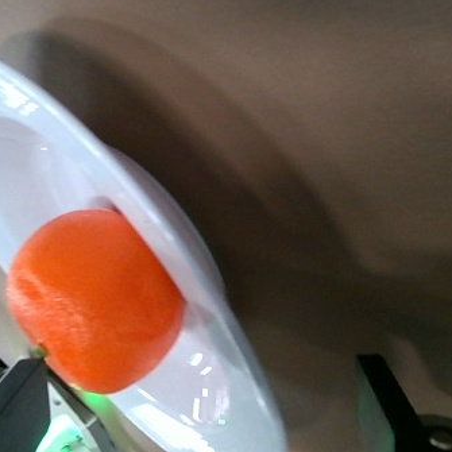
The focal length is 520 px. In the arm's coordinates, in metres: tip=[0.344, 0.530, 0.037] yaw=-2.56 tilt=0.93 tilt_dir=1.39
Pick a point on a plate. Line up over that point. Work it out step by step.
Plate: at (6, 140)
Going straight down, the gripper lands at: (274, 293)
Gap right in the picture ≈ -0.132 m
Gap up in the picture ≈ 0.012 m
Picture right, in the arm's axes = (cos(yaw), sin(yaw)) = (cos(-2.56), sin(-2.56)) = (-0.836, -0.549)
Picture up, in the arm's axes = (-sin(yaw), cos(yaw)) = (0.549, -0.836)
Move = gap right × picture right + gap up × picture up = -0.132 × (-0.836, -0.549) + 0.012 × (0.549, -0.836) = (0.117, 0.062) m
Goal = tip + move = (0.344, 0.530) + (0.117, 0.062) = (0.461, 0.592) m
Distance to move = √(0.117² + 0.062²) = 0.132 m
Lined up before the move (within 0.02 m)? 0.132 ≥ 0.02, so no
